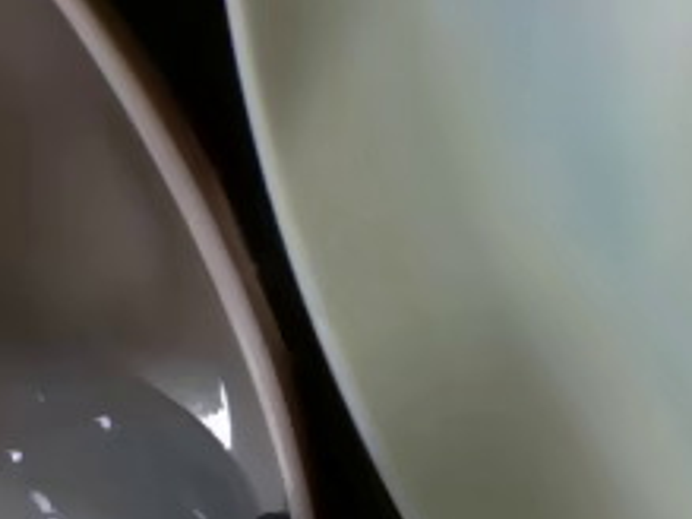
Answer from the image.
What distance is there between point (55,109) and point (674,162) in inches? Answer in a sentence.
The 3D distance between point (55,109) and point (674,162) comes to 2.4 inches.
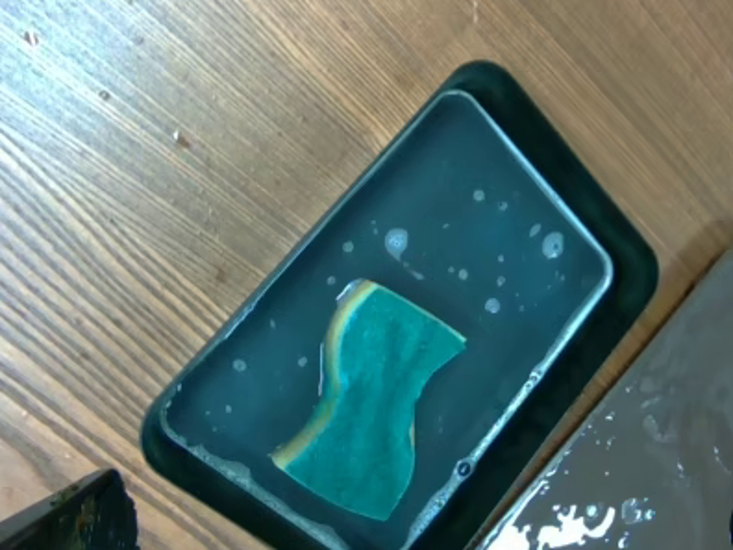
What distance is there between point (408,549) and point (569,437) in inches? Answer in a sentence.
The 3D distance between point (408,549) and point (569,437) comes to 5.0 inches.
